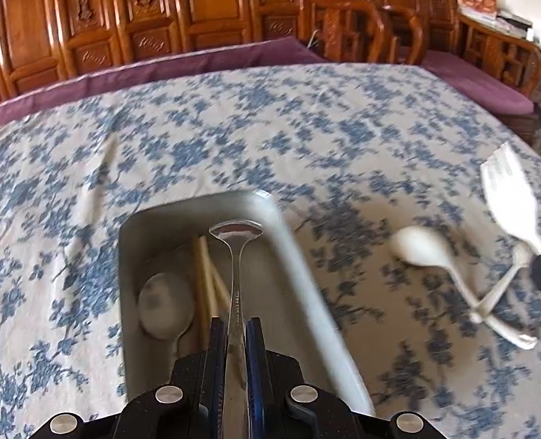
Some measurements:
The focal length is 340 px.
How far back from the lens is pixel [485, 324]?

around 0.244 metres

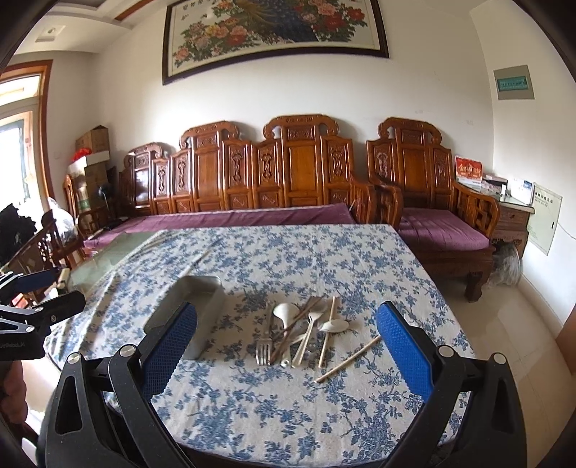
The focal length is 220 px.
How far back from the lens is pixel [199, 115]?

around 1.448 metres

